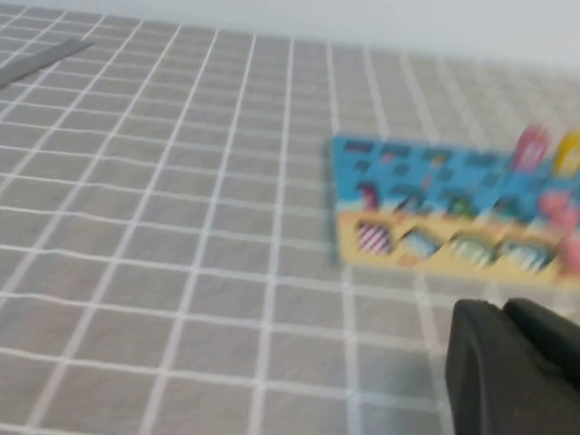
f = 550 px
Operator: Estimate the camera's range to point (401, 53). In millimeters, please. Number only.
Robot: 749
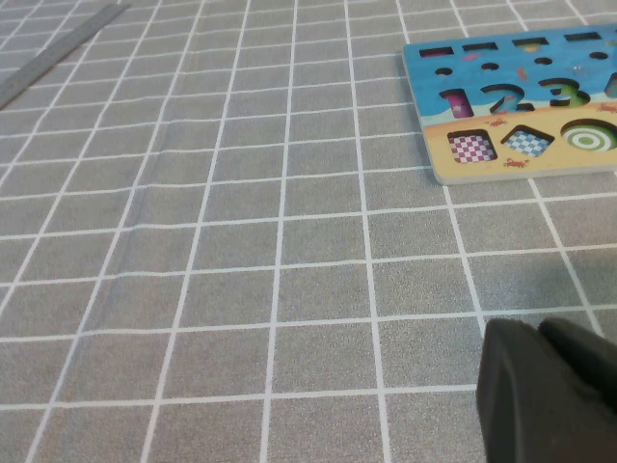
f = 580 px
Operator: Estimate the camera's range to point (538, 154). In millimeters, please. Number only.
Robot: 356
